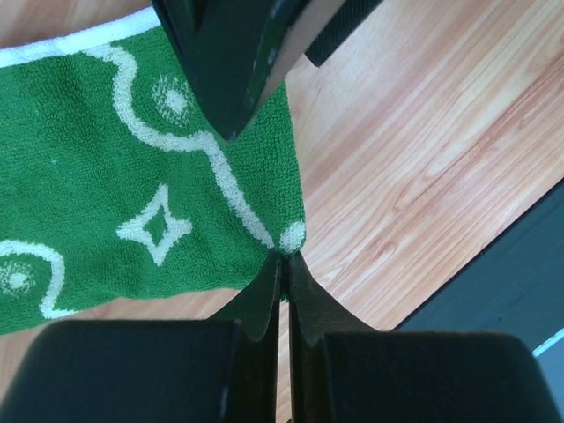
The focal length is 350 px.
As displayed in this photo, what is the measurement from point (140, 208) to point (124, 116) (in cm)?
4.2

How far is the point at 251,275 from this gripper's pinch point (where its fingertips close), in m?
0.021

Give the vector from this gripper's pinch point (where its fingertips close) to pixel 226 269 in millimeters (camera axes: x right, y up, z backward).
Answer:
(-28, -6, -15)

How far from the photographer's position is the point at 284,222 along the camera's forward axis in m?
0.134

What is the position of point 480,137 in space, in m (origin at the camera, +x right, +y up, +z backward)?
(0.110, 0.043, -0.194)

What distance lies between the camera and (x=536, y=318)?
26.3 cm

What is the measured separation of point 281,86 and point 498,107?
0.132 m

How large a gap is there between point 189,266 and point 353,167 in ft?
0.333

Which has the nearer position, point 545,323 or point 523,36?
point 523,36

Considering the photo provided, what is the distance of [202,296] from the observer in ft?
0.696

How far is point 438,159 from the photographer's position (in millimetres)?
196

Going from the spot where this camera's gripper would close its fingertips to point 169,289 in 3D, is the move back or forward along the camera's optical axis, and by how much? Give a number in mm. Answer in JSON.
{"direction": "forward", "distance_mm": 28}

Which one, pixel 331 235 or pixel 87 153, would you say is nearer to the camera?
pixel 87 153

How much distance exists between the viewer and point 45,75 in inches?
5.33

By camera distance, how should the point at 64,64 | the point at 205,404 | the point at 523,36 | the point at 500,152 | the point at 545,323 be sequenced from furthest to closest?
the point at 545,323, the point at 500,152, the point at 523,36, the point at 64,64, the point at 205,404

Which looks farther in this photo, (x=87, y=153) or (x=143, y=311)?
(x=143, y=311)

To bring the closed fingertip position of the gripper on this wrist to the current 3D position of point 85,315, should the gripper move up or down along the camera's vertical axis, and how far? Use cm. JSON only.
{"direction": "down", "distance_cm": 4.1}

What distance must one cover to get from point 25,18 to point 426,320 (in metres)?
0.283

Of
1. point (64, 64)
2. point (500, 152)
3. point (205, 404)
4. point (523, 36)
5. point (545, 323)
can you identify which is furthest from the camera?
point (545, 323)

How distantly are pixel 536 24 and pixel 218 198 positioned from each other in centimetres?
18.0

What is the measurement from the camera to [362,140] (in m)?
0.184

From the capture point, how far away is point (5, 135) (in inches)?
5.53

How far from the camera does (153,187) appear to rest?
0.161 metres

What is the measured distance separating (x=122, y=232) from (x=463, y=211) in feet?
0.646

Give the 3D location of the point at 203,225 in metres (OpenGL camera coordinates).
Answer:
(-0.040, -0.005, -0.161)

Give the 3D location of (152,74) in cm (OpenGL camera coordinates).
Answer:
(-5.6, 5.8, -14.3)

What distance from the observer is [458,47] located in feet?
0.558
